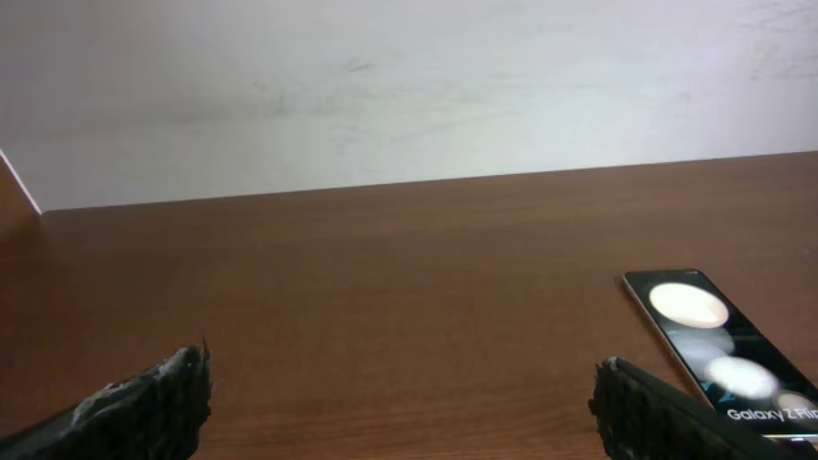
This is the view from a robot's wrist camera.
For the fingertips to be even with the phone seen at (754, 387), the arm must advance 5in.
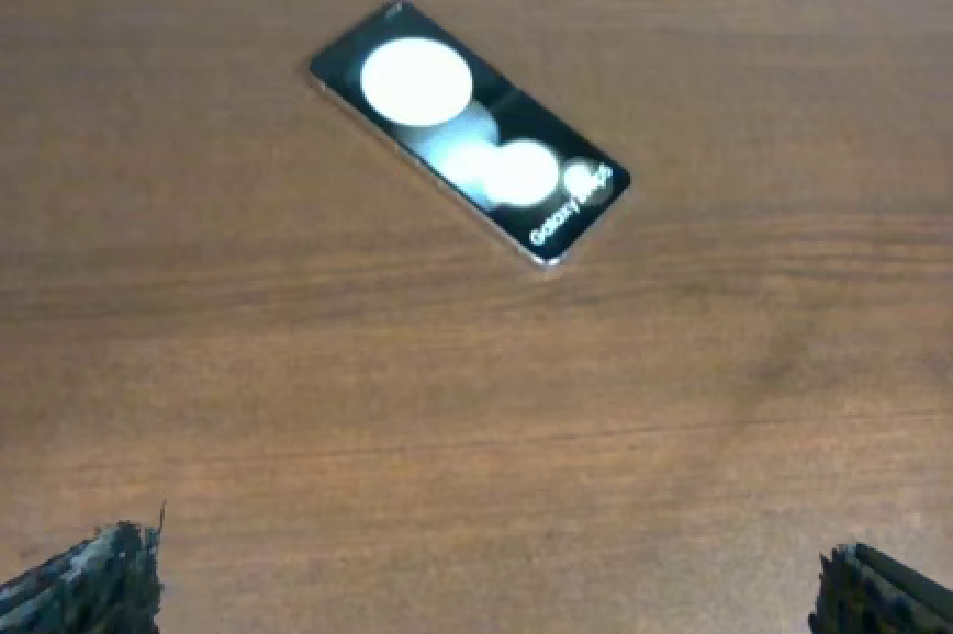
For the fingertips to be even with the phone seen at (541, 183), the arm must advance 11in.
